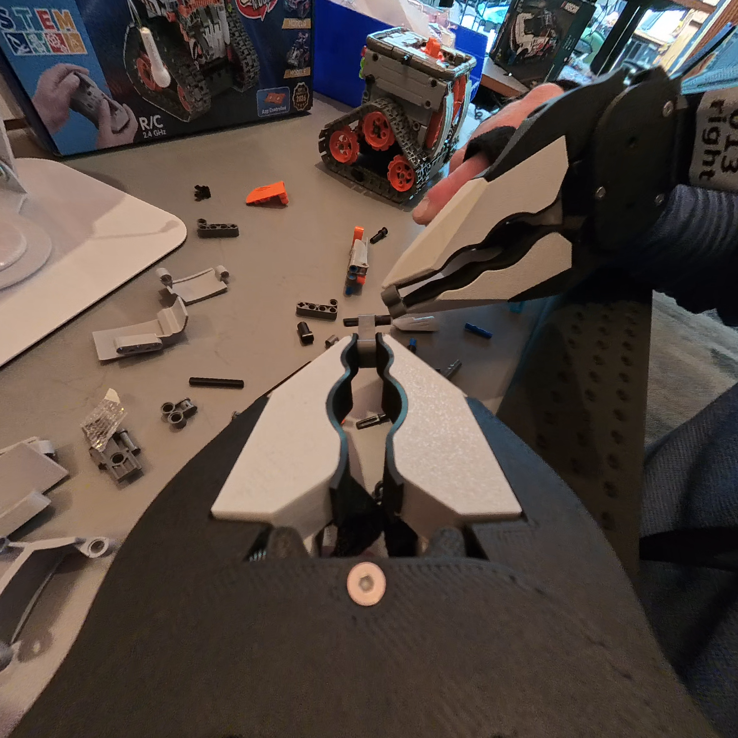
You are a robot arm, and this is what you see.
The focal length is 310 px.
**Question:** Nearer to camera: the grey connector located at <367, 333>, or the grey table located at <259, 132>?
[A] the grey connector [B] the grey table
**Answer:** A

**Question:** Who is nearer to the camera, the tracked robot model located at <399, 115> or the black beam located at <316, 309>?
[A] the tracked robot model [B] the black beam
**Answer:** B

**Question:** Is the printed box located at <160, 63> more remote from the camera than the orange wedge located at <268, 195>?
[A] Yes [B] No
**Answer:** B

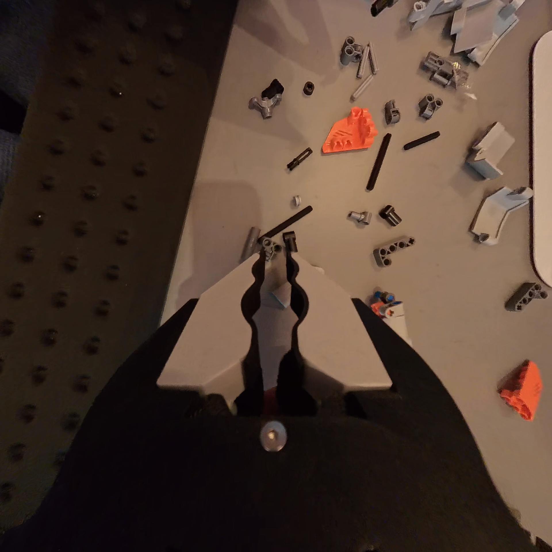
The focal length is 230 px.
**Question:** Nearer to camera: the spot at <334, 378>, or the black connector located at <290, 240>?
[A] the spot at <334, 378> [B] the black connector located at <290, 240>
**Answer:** A

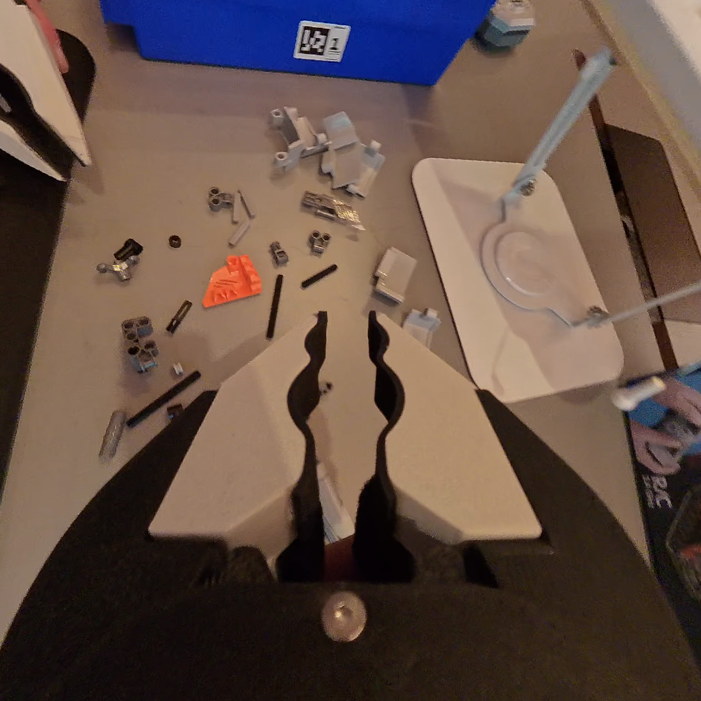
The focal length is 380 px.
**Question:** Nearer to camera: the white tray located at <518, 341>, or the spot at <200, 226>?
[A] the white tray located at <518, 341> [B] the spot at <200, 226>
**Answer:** B

